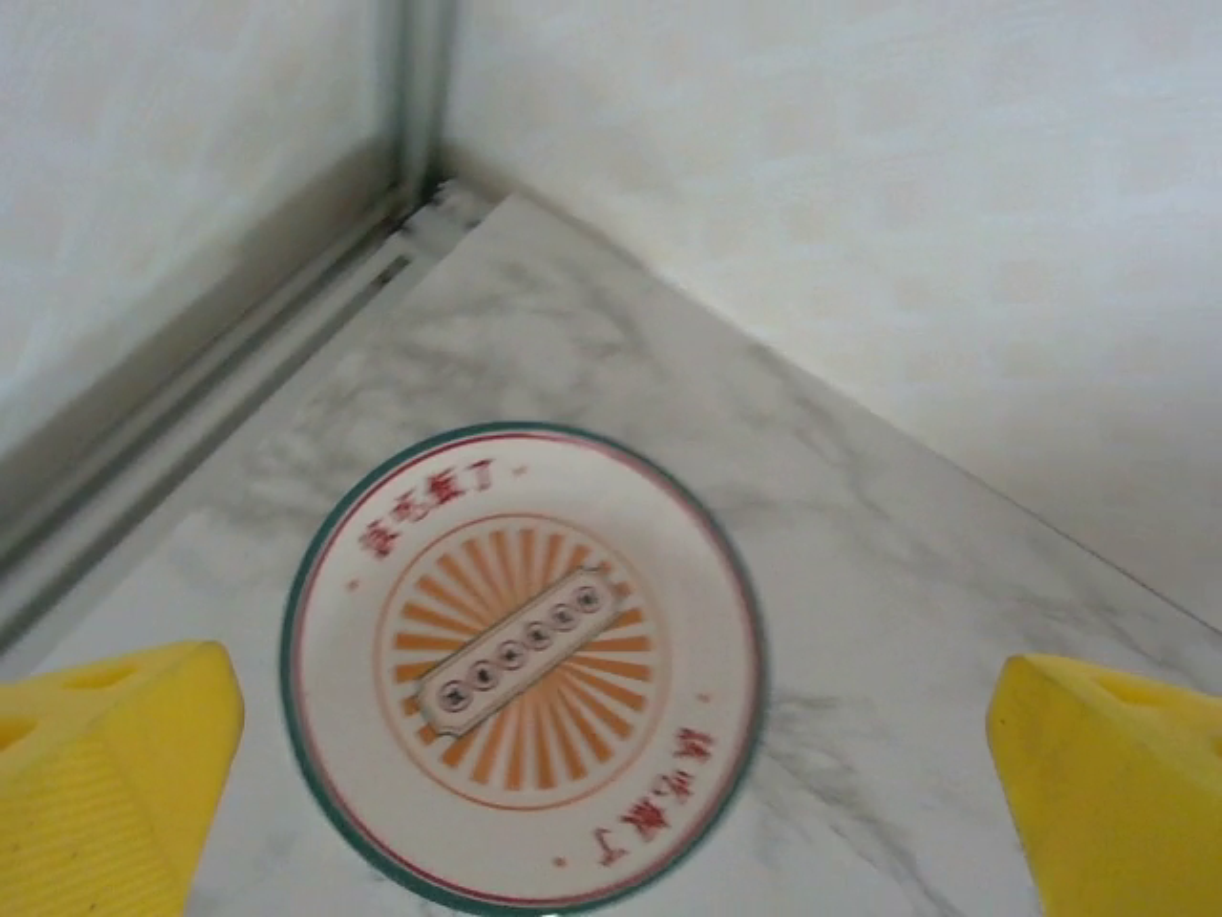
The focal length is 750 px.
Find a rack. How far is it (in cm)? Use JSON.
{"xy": [526, 660], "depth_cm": 31.8}
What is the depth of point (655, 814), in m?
0.293
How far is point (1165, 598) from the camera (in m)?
0.440
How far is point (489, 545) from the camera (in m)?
0.338
